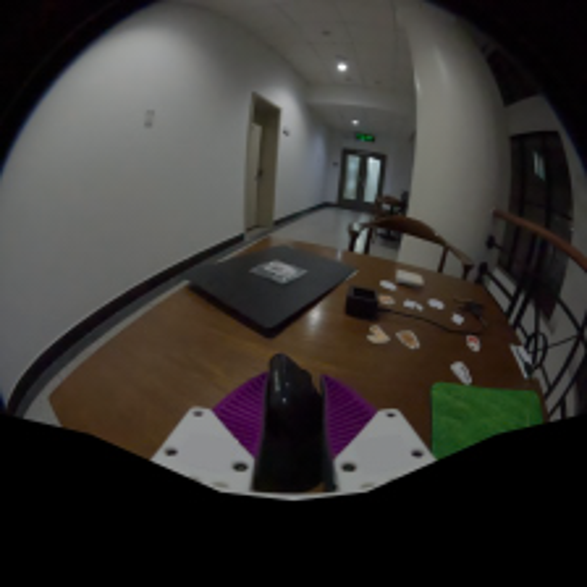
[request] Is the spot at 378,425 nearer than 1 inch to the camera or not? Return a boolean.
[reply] False
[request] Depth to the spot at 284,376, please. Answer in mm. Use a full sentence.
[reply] The estimated depth of the spot at 284,376 from the camera is 126 millimeters.
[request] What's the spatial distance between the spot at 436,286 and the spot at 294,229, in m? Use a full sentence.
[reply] The vector from the spot at 436,286 to the spot at 294,229 has a length of 3.456 meters.
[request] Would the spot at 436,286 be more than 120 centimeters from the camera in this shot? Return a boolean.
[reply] False
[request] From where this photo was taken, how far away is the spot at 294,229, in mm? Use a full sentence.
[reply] The spot at 294,229 lies at roughly 3761 millimeters from the camera.
